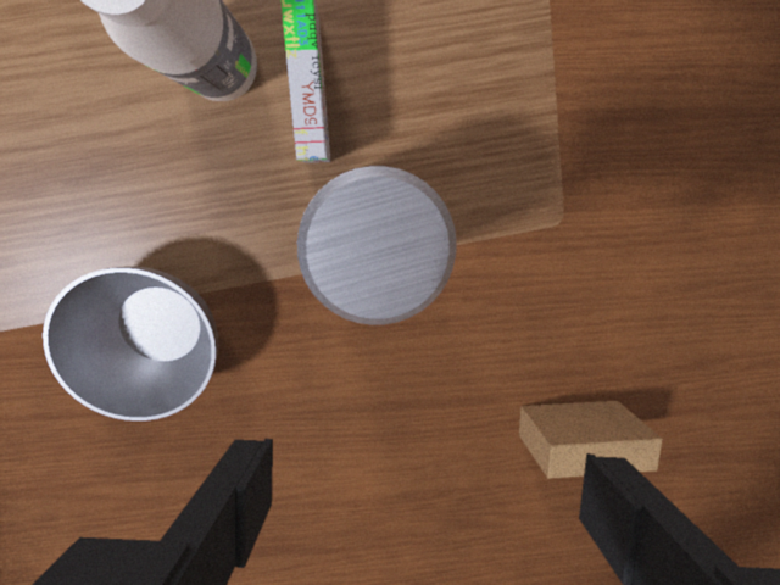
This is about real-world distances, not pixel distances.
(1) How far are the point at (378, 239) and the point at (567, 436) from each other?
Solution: 21.3 centimeters
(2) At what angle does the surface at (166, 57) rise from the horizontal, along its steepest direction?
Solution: 69 deg
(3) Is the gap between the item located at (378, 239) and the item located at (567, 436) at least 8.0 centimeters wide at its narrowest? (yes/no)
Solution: yes
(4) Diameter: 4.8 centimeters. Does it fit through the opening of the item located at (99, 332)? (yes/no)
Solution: yes
